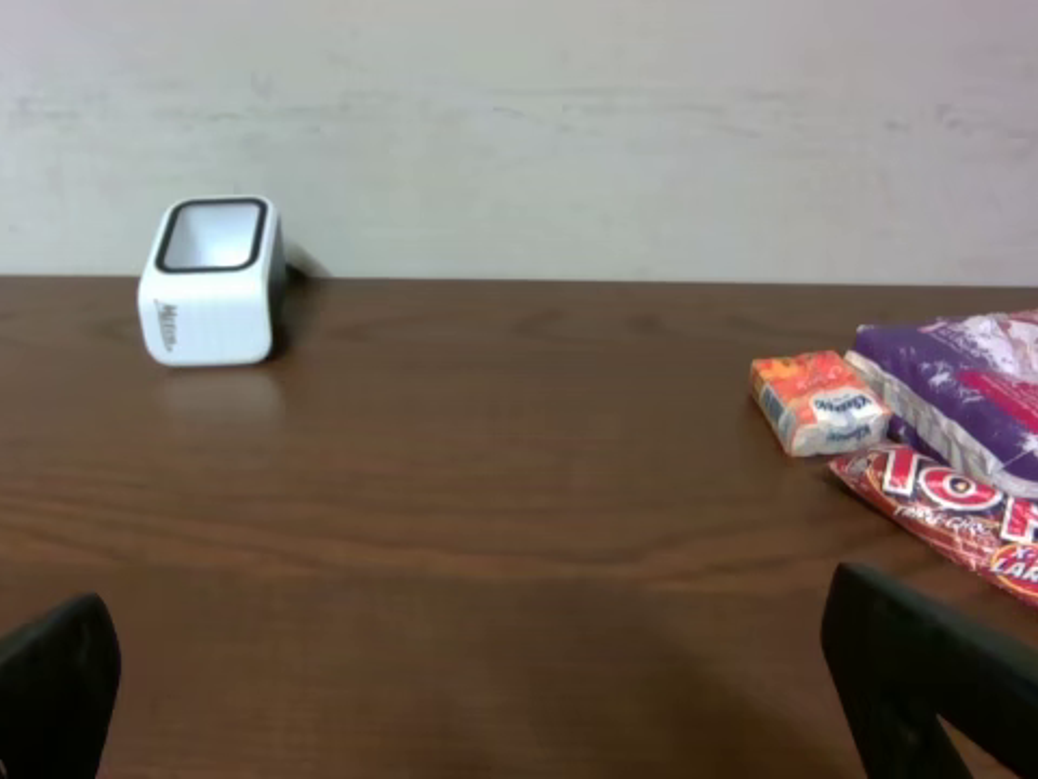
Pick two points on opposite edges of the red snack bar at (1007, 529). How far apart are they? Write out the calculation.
Actual size: about 3.9 cm
Endpoints: (984, 575), (1023, 500)
Size in the image = sqrt((1023 - 984)^2 + (575 - 500)^2) = 85 px
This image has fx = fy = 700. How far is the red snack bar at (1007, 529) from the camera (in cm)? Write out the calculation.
Depth = focal length * actual size / size in the image = 700 * 3.9 / 85 = 32.1 cm
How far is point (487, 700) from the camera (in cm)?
26.8
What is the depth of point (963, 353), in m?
0.374
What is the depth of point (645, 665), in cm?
27.9
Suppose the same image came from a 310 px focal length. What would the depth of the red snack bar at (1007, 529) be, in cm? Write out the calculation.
Depth = focal length * actual size / size in the image = 310 * 3.9 / 85 = 14.2 cm
